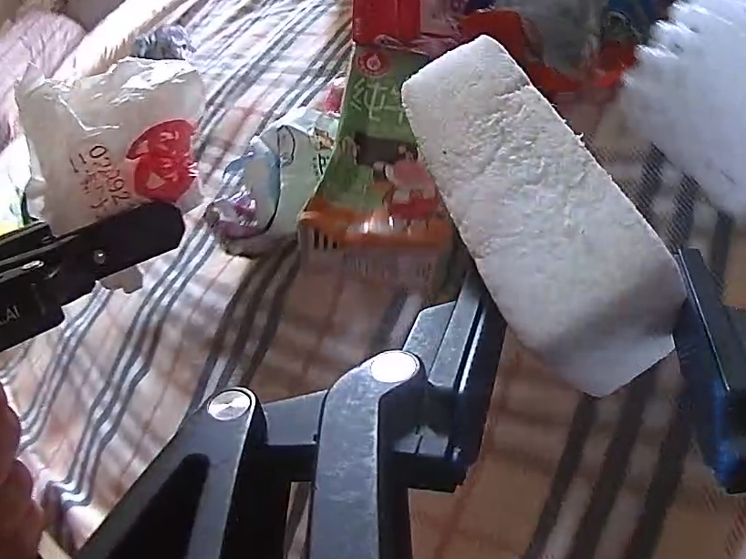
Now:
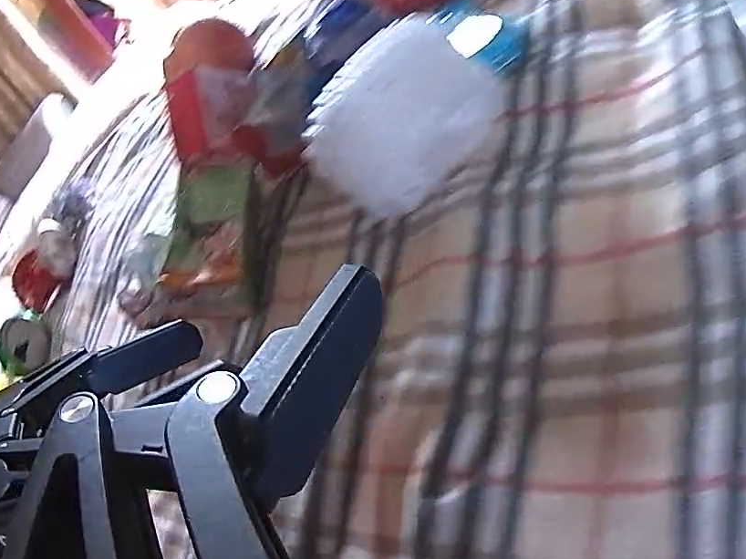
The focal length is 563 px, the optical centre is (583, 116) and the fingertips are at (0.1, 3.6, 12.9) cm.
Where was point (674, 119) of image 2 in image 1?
out of view
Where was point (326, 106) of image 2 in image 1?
[692, 23]
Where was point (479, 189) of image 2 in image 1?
out of view
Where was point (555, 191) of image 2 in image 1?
out of view
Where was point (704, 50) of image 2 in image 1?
out of view
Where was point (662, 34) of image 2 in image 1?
out of view
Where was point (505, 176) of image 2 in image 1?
out of view
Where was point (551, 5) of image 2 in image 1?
out of view
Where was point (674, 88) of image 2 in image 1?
out of view
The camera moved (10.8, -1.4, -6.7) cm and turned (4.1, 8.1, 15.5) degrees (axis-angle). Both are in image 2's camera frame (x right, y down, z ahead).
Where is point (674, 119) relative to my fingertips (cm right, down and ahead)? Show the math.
Same point in image 1: out of view, so can't triangulate
Depth by eye ≈ 20.5 cm
Right of the camera = (x - centre x) × depth / focal length = (674 - 583) × 20.5 / 563 = 3.3 cm
Down from the camera = (y - centre y) × depth / focal length = (119 - 116) × 20.5 / 563 = 0.1 cm
From the fingertips = (right, down, depth) - fingertips = (3.3, 0.1, 20.5) - (0.1, 3.6, 12.9) = (3.2, -3.5, 7.6) cm
Is that point where the fingertips would close? no
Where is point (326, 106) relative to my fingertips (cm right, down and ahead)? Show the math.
Same point in image 1: (692, 23)
Lens distortion: too large to triangulate
Depth by eye ≈ 20.7 cm
Right of the camera ≈ -10.2 cm
Down from the camera ≈ -0.4 cm
From the fingertips = (right, down, depth) - fingertips = (-10.2, -0.4, 20.7) - (0.1, 3.6, 12.9) = (-10.3, -4.0, 7.8) cm
Is that point where the fingertips would close? no
